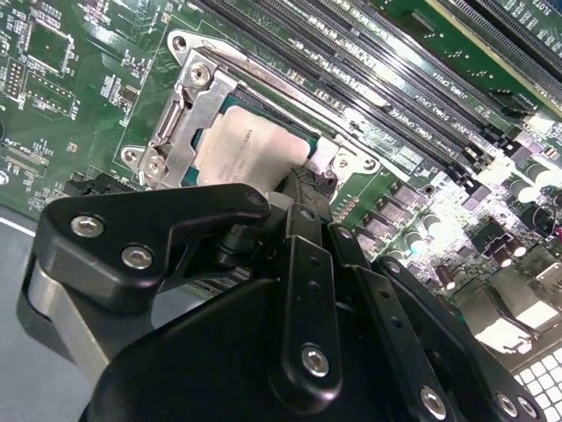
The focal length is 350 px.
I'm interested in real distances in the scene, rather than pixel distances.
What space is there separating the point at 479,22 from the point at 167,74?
0.118 metres

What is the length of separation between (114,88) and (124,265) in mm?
108

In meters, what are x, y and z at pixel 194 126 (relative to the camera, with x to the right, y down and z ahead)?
(-0.035, -0.035, 0.145)

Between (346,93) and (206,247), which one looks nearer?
(206,247)

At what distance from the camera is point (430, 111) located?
0.144m

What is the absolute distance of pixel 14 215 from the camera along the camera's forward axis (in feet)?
0.584

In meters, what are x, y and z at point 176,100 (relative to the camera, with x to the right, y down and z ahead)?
(-0.042, -0.044, 0.142)

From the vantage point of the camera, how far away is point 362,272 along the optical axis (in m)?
0.099

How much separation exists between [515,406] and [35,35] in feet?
0.647

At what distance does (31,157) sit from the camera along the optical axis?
16.3 cm

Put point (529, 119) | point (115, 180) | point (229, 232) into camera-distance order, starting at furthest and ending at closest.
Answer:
point (115, 180) → point (529, 119) → point (229, 232)

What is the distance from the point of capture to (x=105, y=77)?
14.4 centimetres

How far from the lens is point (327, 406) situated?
0.061 metres

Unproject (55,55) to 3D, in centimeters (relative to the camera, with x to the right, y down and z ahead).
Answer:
(-9.1, -6.2, 14.0)

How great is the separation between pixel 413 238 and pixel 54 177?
17.8cm

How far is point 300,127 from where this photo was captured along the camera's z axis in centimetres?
14.8

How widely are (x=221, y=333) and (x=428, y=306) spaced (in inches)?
2.64

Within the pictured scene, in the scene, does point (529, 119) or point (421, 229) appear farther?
point (421, 229)

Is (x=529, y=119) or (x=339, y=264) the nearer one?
(x=339, y=264)

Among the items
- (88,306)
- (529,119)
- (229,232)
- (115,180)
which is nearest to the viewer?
(88,306)

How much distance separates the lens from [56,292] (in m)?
0.068

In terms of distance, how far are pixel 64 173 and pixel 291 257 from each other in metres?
0.136

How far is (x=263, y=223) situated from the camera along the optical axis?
0.368ft
